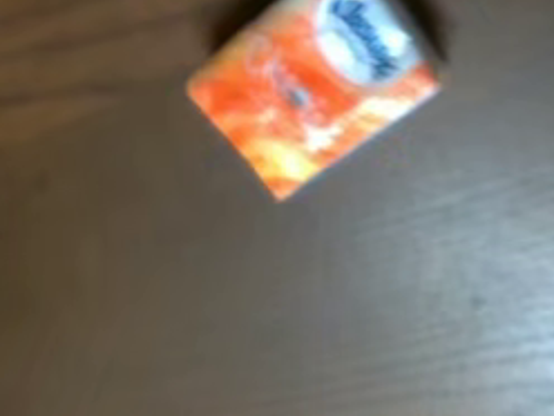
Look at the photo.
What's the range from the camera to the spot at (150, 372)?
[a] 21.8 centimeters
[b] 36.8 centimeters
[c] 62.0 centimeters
b
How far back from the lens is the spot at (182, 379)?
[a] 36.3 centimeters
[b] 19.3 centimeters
a
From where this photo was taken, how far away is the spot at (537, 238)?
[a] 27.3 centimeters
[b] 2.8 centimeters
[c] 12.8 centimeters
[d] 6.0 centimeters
a
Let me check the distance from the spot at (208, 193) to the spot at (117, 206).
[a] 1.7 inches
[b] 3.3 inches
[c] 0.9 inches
a
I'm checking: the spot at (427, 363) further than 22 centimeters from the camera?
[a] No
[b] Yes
b
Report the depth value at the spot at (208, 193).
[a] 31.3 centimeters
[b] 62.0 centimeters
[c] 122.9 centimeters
a
